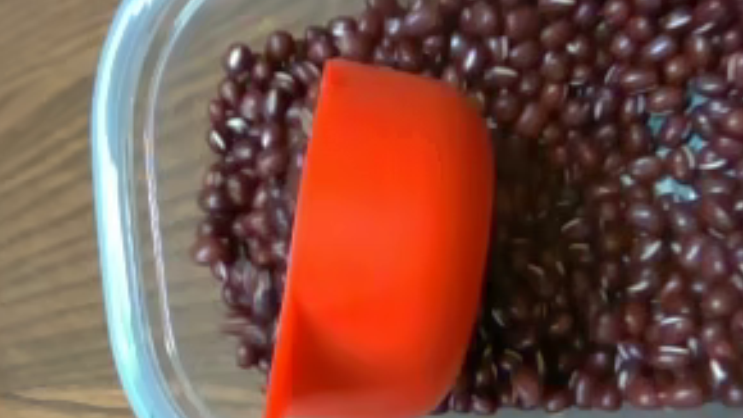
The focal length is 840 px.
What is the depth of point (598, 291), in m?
0.15
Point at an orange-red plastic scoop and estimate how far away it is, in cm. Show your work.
Location: (390, 232)
Opposite edges: (283, 304), (471, 332)
Span in pixels = √((471 − 283)² + (332 − 304)²) = 190 px
Real span ≈ 3.3 cm
Depth = focal length × real span / span in pixels = 840 × 3.3 / 190 = 14.6 cm
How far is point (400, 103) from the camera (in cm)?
14.0
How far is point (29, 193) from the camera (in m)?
0.33
